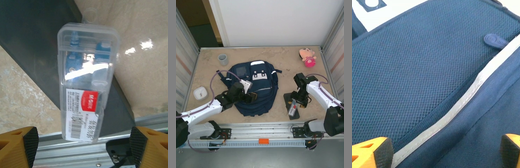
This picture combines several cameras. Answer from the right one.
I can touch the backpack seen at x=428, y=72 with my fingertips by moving 1.6 centimeters to the left, 1.8 centimeters up and 6.7 centimeters forward.
